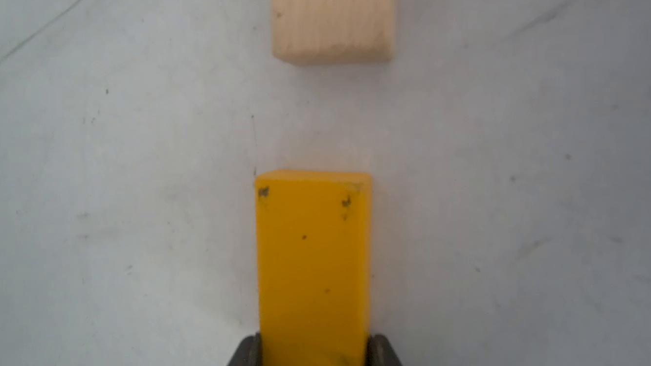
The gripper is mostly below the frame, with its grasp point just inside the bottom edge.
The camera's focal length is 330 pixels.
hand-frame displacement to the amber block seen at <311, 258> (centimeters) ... 0 left / 3 up / 0 forward
